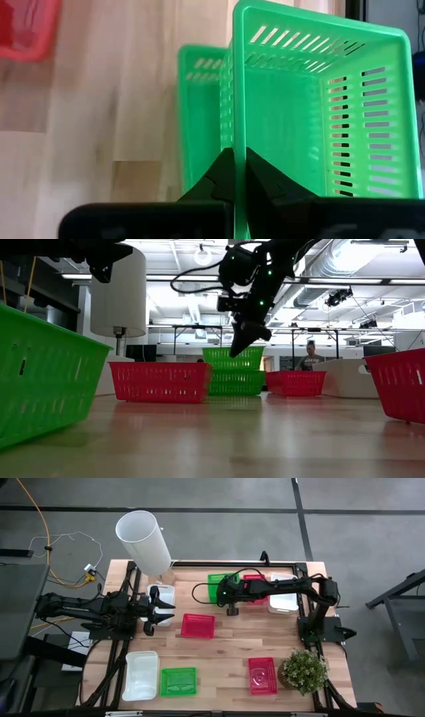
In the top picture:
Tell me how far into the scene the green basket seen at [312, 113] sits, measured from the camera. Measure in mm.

about 182 mm

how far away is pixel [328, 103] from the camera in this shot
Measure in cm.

about 18.2 cm

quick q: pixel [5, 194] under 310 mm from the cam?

yes

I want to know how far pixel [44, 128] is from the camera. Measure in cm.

about 14.8 cm

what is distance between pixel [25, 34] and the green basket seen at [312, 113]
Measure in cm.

about 22.0 cm

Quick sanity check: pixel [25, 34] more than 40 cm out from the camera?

no

